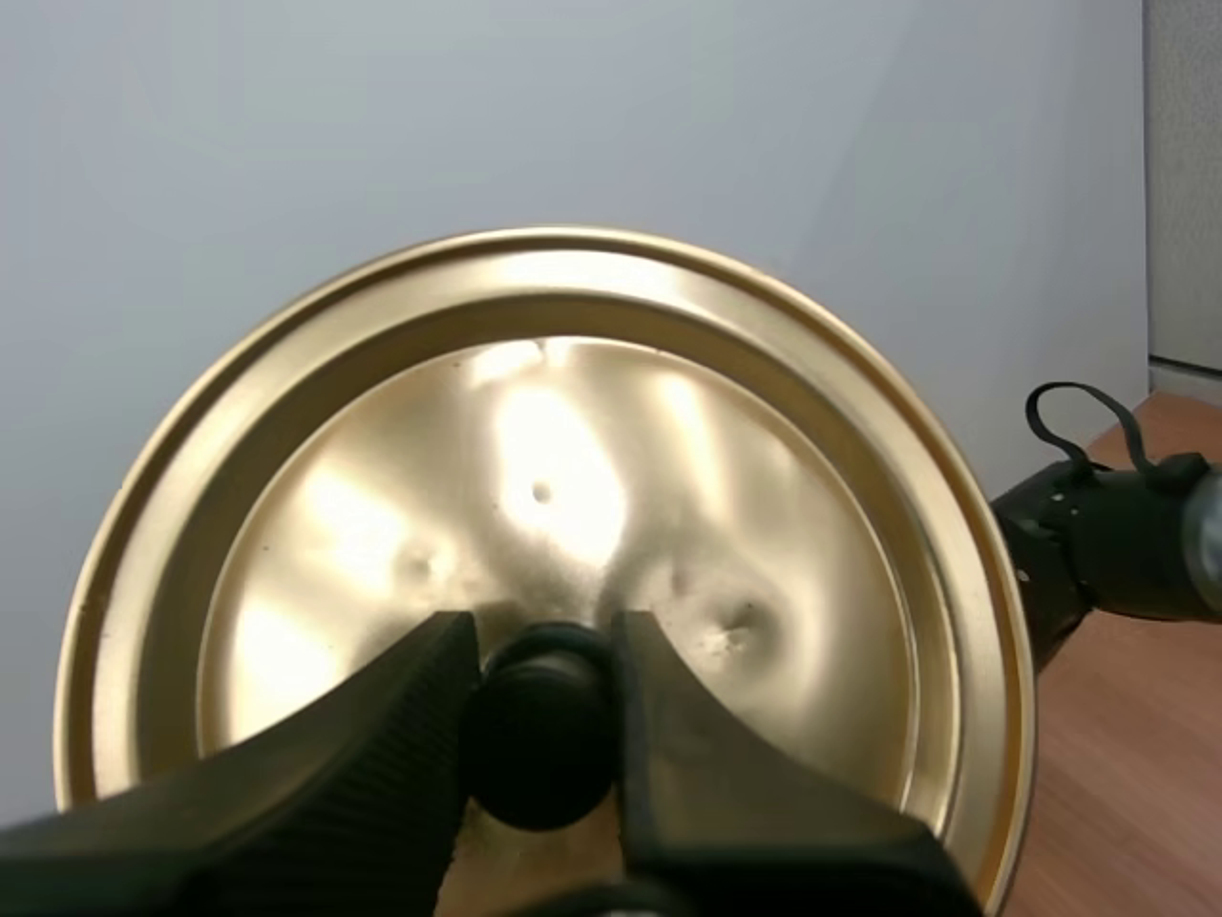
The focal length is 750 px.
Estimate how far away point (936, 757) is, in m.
0.140
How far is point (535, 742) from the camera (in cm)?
11.1
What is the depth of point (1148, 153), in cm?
65.6
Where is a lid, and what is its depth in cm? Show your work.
Position in the image: (524, 425)
Endpoints: (120, 493), (1016, 595)
Size in pixels = √((1016 − 120)² + (595 − 493)²) = 902 px
Real size ≈ 16.9 cm
Distance from the camera = focal length × real size / size in pixels = 750 × 16.9 / 902 = 14.1 cm
